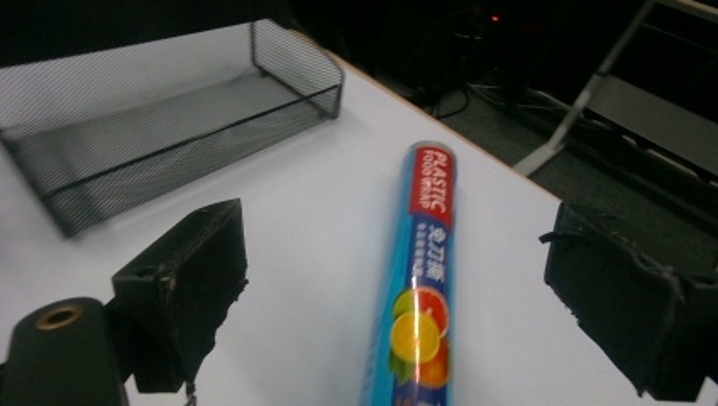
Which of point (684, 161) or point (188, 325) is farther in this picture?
point (684, 161)

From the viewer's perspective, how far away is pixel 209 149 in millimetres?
338

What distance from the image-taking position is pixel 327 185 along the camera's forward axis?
0.392m

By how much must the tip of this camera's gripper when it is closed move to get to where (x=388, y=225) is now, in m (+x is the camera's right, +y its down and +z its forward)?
(0.021, 0.017, 0.255)

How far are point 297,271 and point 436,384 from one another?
0.486ft

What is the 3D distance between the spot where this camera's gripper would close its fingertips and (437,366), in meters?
0.147

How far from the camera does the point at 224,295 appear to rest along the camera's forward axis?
0.076m

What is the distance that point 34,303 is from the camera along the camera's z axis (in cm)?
25.8

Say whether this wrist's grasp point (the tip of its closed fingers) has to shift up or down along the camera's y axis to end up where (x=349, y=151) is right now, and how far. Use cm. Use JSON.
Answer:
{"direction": "up", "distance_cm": 6.7}

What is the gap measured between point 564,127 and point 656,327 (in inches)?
72.18

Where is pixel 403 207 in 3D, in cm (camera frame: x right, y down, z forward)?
(3.9, 0.4, 32.0)

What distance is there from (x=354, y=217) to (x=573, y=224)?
0.292 metres

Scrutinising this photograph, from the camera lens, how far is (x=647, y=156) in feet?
5.929

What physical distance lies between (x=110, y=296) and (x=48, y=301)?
0.129ft

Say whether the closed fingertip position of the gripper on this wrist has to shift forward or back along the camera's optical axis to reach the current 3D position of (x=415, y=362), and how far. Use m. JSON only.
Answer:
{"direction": "forward", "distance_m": 0.106}

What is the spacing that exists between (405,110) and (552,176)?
4.223ft

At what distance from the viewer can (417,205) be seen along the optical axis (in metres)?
0.313

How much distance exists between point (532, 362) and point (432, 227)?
136mm

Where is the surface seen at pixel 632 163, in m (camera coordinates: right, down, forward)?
(1.308, -0.188, 1.743)

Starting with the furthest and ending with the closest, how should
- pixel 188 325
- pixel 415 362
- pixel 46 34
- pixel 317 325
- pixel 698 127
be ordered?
1. pixel 698 127
2. pixel 46 34
3. pixel 317 325
4. pixel 415 362
5. pixel 188 325

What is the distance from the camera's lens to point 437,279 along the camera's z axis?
0.262m

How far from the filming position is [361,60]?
1910 mm

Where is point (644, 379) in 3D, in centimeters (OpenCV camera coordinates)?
(5.1, 3.2, 6.6)

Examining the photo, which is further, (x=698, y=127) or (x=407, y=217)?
(x=698, y=127)

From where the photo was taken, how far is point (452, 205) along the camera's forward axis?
32.7 centimetres

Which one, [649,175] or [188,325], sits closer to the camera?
[188,325]

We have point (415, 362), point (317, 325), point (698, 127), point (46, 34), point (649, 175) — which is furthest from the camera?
point (649, 175)
